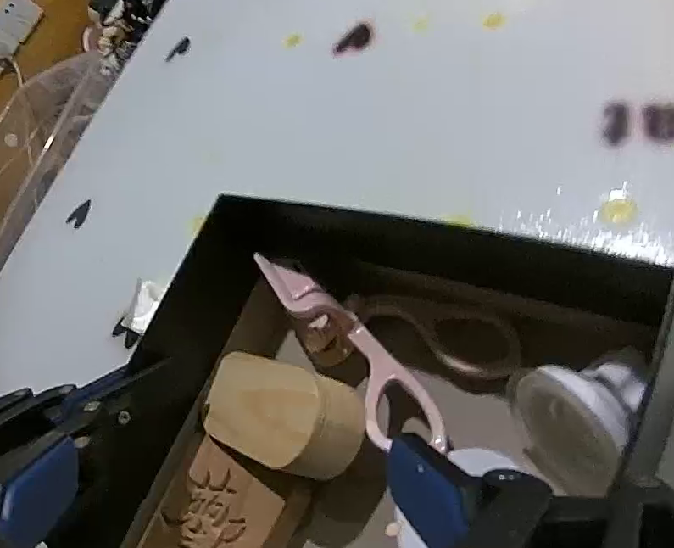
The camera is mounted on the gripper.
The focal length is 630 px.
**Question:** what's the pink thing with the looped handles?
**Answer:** a pair of scissors

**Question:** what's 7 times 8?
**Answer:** 56

**Question:** Distance from the carved wooden block seen at (216, 530) to the spot at pixel (252, 476)? In inches, please. A rough figure will do.
**Answer:** 1 inch

**Question:** What's the depth of the black open box seen at (437, 242) in this frame? In inches, please. A rough figure will do.
**Answer:** 8 inches

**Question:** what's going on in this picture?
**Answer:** a gripper is over an open black box on a white surface, with a pair of pink scissors, wooden pieces and some white items inside.

**Question:** Looking at this photo, what's the depth of the carved wooden block seen at (216, 530)? In inches, please. A rough figure will do.
**Answer:** 10 inches

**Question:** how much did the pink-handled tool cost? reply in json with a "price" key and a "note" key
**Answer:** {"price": null, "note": "can't tell the price from the photo"}

**Question:** How far off is the spot at pixel (432, 511) from the black open box seen at (437, 242)? In inches, please. A rough figure will do.
**Answer:** 5 inches

